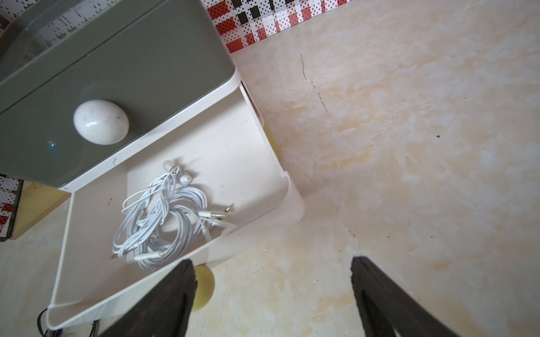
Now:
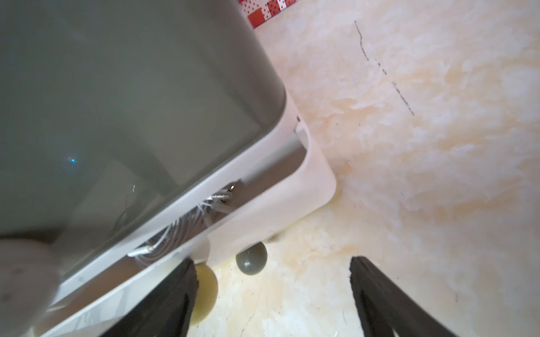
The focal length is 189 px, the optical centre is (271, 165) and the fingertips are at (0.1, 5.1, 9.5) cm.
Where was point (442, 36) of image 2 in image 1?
[346, 69]
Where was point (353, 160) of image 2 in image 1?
[291, 138]
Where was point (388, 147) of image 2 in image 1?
[311, 129]
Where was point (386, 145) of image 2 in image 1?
[310, 128]
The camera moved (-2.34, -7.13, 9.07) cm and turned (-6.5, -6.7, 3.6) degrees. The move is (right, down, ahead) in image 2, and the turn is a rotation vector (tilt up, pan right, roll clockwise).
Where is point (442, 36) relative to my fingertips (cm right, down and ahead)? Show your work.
Same point in image 1: (346, 69)
Lens distortion: small
With the camera's turn undone = (346, 69) rotated by (6.5, 6.7, -3.6) degrees = (372, 28)
Disparity in x = 372 - 442 = -70 px
Pixels from centre = 372 - 271 = 101 px
Depth = (focal length * move right - pixels from centre * move ahead) / disparity = (189 * (-2.34) - 101 * 9.07) / (-70) = (-442.26 - 916.07) / (-70) = -1358.33 / (-70) = 19.4 cm
Right of the camera ~ 17.6 cm
Down from the camera ~ -12.4 cm
Offset = (right, down, depth) - fingertips = (17.6, -12.4, 19.4) - (0.1, 5.1, 9.5) = (17.5, -17.5, 9.9) cm
Would closing now pinch that exact spot? no
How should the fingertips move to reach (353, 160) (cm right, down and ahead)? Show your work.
Same point in image 1: (291, 138)
Lens distortion: small
With the camera's turn undone = (291, 138) rotated by (6.5, 6.7, -3.6) degrees = (312, 113)
Disparity in y = 113 - 160 = -47 px
Pixels from centre = 113 - 165 = -52 px
Depth = (focal length * move down - pixels from centre * move ahead) / disparity = (189 * (-7.13) - (-52) * 9.07) / (-47) = (-1347.57 - (-471.64)) / (-47) = -875.93 / (-47) = 18.6 cm
Right of the camera = (x - centre x) * depth / focal length = (353 - 271) * 18.6 / 189 = 8.1 cm
Down from the camera = (y - centre y) * depth / focal length = (160 - 165) * 18.6 / 189 = -0.5 cm
Offset = (right, down, depth) - fingertips = (8.1, -0.5, 18.6) - (0.1, 5.1, 9.5) = (8.0, -5.6, 9.1) cm
Would closing now pinch that exact spot? no
